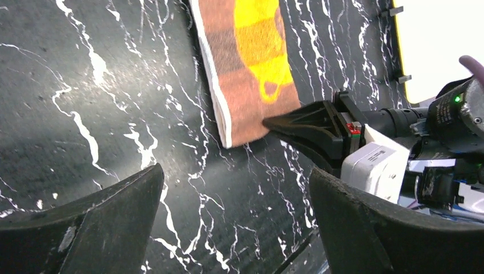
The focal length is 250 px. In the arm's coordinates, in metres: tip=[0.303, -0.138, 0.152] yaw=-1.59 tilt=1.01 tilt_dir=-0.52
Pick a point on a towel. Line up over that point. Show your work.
Towel: pixel (239, 25)
Going straight down, the gripper lands at: (155, 153)
Offset right in the picture ≈ 0.095 m
Offset up in the picture ≈ 0.150 m
Picture right, in the arm's axes = (cos(yaw), sin(yaw)) = (cos(-1.59), sin(-1.59)) = (-0.019, -1.000)
Picture up, in the arm's axes = (-sin(yaw), cos(yaw)) = (1.000, -0.019)
Move = offset right × picture right + offset up × picture up = 0.095 × (-0.019, -1.000) + 0.150 × (1.000, -0.019) = (0.148, -0.098) m
Target = tip + move = (0.303, -0.138) + (0.148, -0.098) = (0.451, -0.236) m
Distance to move = √(0.148² + (-0.098)²) = 0.178 m
Lined up before moving (within 0.02 m)? 0.178 ≥ 0.02, so no
